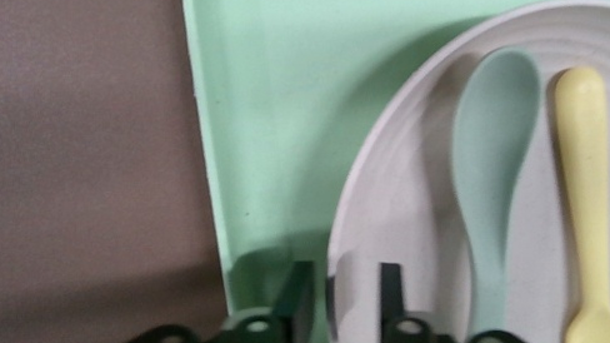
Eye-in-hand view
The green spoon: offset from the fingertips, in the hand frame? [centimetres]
It needs 5.2 centimetres right, 7.0 centimetres up and 0.7 centimetres forward.
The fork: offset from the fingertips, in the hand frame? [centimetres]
It needs 8.9 centimetres right, 6.3 centimetres up and 2.6 centimetres forward.
